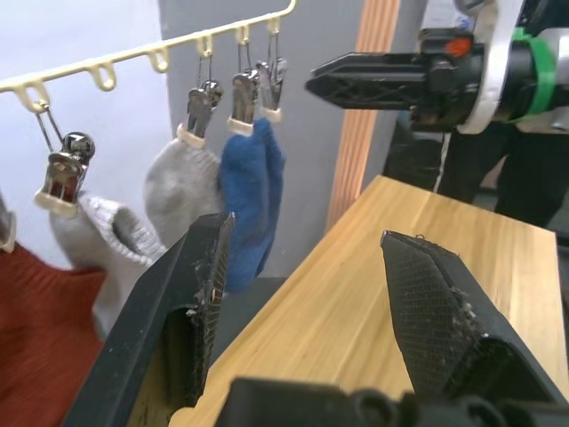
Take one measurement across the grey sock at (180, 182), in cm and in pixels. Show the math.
Real span ≈ 6.9 cm
Edge pixels: (146, 205), (217, 158)
Span in the image = √((217 − 146)² + (205 − 158)²) = 85 px
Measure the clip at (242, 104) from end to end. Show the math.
Real span ≈ 4.7 cm
Edge pixels: (239, 134), (247, 70)
Span in the image = √((247 − 239)² + (134 − 70)²) = 64 px
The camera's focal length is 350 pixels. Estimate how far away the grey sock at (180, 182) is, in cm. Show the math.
Distance = focal length × real span ÷ span in the image = 350 × 6.9 ÷ 85 = 28.4 cm
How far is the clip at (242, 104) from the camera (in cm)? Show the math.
Distance = focal length × real span ÷ span in the image = 350 × 4.7 ÷ 64 = 25.7 cm
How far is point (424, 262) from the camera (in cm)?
7.9
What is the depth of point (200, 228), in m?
0.083
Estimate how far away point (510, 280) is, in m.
0.444
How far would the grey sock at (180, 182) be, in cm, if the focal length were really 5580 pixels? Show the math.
Distance = focal length × real span ÷ span in the image = 5580 × 6.9 ÷ 85 = 453.0 cm
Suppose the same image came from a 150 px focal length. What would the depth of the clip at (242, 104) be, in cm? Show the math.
Distance = focal length × real span ÷ span in the image = 150 × 4.7 ÷ 64 = 11.0 cm
